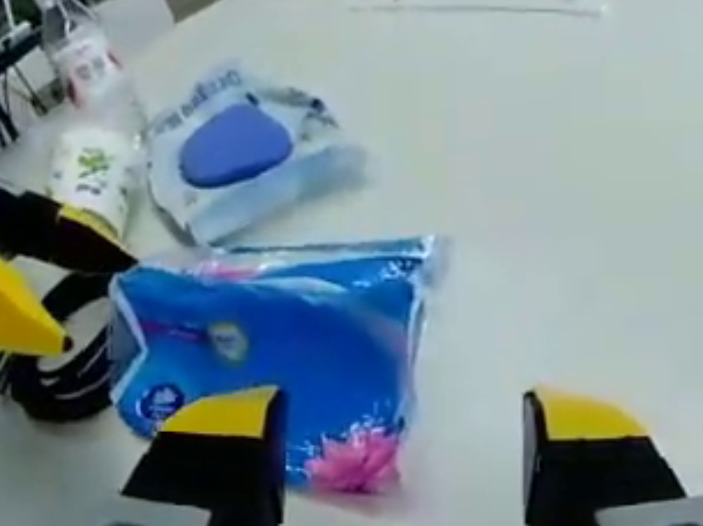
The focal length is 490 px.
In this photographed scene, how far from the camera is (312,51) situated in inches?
17.10

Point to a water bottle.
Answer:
(77, 72)

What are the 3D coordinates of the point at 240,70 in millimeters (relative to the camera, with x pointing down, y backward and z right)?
(-164, -394, -100)

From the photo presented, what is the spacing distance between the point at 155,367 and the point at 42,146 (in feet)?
1.688

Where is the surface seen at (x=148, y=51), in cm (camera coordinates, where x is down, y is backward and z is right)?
(-33.2, -69.8, -34.4)

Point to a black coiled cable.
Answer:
[54,372]

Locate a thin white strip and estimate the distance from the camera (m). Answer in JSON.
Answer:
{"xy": [482, 3], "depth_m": 0.400}

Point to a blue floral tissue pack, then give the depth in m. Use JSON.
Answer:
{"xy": [266, 333], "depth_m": 0.181}

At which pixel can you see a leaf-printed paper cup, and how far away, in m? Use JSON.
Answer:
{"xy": [93, 174], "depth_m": 0.272}

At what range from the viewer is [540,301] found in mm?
174

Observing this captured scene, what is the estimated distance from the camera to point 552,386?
150mm

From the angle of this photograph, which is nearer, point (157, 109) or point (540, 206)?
point (540, 206)

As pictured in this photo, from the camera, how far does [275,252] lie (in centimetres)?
23.8

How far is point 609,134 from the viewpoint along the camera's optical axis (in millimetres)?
222

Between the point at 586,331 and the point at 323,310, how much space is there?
93mm

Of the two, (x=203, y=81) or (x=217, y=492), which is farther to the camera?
(x=203, y=81)

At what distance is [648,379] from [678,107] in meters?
0.171

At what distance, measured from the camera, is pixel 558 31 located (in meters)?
0.319

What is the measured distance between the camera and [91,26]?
336 millimetres

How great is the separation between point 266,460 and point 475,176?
0.612 ft

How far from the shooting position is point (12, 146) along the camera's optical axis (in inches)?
24.51

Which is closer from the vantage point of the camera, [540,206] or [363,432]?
[363,432]
